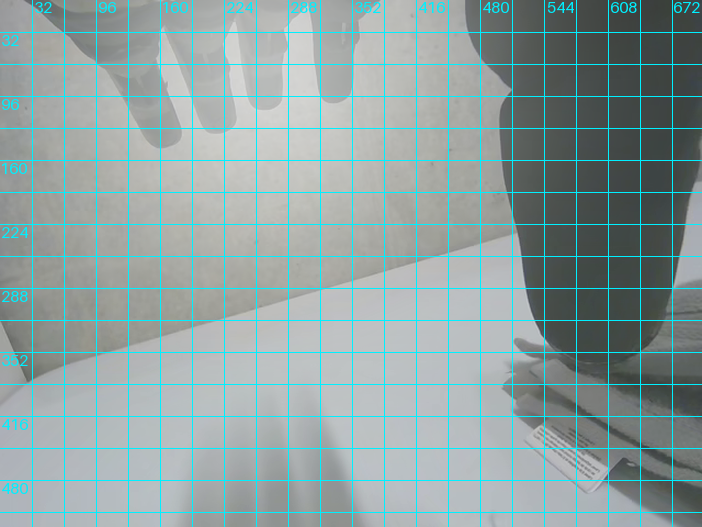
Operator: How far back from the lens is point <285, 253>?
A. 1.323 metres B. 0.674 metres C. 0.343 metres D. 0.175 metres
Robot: B.
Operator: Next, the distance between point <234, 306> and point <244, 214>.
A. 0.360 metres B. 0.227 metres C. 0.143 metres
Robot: C.
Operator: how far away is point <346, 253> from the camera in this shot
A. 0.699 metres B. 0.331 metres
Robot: A.
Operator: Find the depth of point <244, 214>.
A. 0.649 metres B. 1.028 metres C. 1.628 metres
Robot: A.
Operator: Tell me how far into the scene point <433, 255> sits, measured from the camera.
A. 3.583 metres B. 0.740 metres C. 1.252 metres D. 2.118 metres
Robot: B.
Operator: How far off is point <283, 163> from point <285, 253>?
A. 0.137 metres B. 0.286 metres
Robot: A.
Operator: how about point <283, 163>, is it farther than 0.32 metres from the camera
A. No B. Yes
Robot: B.
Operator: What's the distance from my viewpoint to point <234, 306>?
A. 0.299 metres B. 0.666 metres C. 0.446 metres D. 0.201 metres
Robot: B.
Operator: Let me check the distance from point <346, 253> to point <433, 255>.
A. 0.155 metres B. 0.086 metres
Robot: A.
